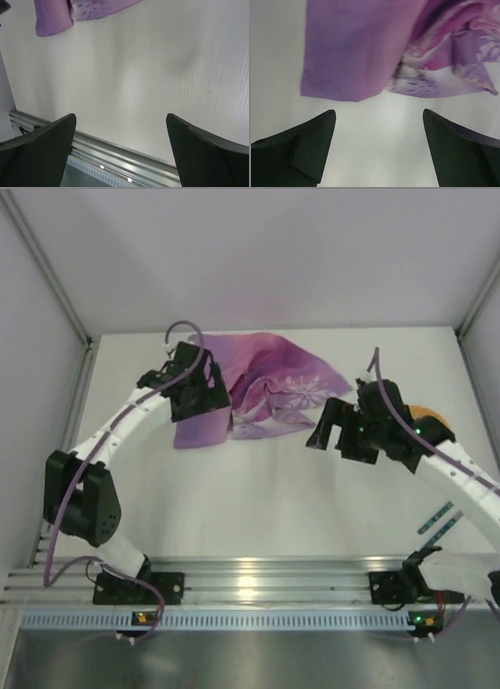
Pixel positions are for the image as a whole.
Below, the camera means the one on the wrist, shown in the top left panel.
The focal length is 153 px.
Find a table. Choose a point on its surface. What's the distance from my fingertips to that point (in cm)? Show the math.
Where the fingertips would meet: pixel (120, 115), depth ≈ 14.9 cm
Table: pixel (155, 58), depth ≈ 28.2 cm
Ahead = object depth − fingertip depth = 28.2 − 14.9 = 13.3 cm
Right of the fingertips ≈ 6.2 cm
Down from the fingertips ≈ -8.7 cm
Straight-line distance = √(ahead² + right² + down²) = √(13.3² + 6.2² + (-8.7)²) = 17.1 cm
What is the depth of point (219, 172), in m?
0.068
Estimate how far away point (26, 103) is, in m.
0.587
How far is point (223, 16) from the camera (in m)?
0.214
